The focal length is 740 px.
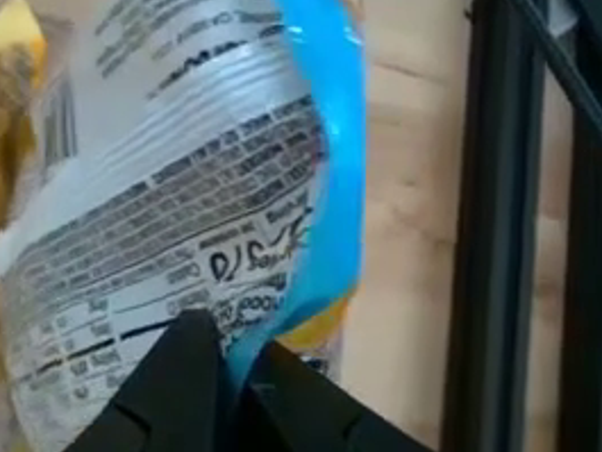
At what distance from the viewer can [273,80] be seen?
0.107 meters

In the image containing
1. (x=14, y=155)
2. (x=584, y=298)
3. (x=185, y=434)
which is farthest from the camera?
(x=584, y=298)

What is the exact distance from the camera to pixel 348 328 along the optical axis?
278 mm

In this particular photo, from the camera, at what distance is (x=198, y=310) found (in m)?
0.106

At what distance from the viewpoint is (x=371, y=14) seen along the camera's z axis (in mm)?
296

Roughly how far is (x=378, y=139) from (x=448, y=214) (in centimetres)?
4.2

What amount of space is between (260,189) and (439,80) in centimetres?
21.9

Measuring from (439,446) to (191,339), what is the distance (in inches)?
8.76

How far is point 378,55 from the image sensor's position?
0.970 feet

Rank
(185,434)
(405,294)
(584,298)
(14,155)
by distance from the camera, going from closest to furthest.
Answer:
1. (185,434)
2. (14,155)
3. (405,294)
4. (584,298)

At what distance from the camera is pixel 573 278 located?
326mm

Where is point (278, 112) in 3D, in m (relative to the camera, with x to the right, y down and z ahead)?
(-0.004, -0.016, 0.106)

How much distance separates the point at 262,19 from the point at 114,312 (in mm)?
53

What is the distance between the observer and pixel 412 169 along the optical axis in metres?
0.299

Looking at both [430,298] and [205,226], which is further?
[430,298]

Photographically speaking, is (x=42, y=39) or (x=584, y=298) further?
(x=584, y=298)

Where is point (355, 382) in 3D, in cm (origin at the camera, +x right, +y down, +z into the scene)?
(1.8, 5.7, 27.7)

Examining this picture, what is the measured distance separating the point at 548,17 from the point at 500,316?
0.397 feet

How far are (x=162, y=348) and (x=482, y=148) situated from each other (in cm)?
24.0

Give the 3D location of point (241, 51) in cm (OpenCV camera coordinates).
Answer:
(-0.9, -2.6, 10.9)

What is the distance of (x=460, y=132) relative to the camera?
312 mm

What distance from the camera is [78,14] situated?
0.237 metres
